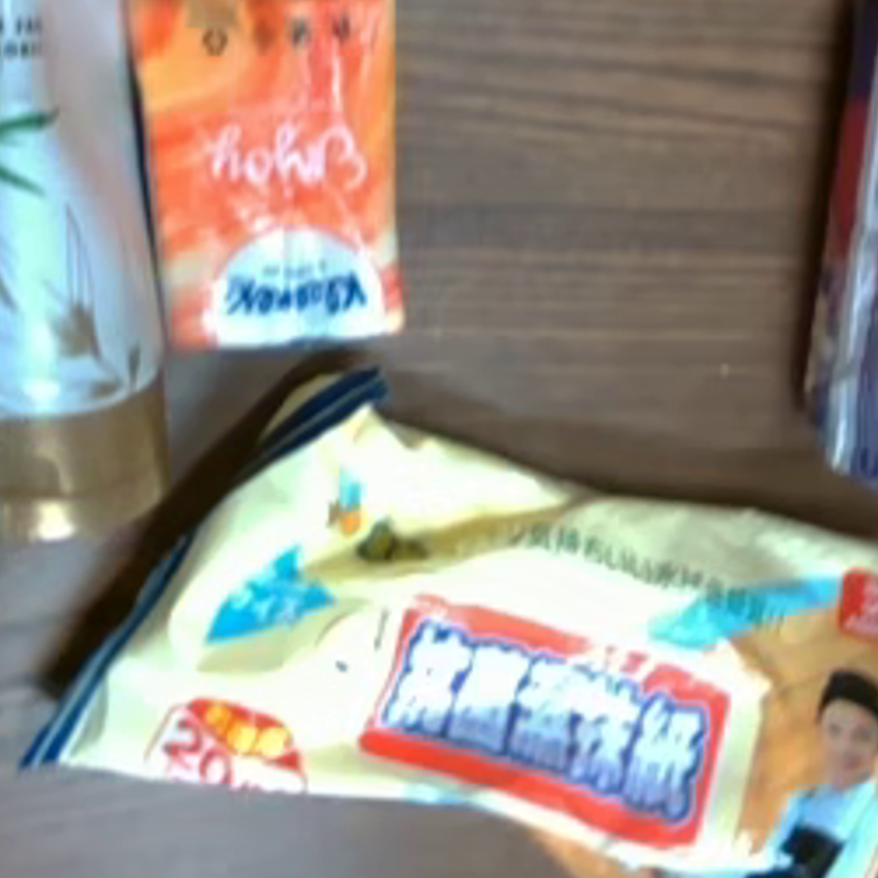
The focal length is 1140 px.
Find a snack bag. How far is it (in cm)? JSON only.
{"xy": [536, 662], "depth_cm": 27.4}
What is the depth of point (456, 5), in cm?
25.2
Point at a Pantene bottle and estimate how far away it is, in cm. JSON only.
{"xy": [19, 124], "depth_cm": 18.9}
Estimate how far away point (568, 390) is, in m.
0.293
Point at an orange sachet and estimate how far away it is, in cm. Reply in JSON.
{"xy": [274, 162], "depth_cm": 22.5}
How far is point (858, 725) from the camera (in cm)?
27.9
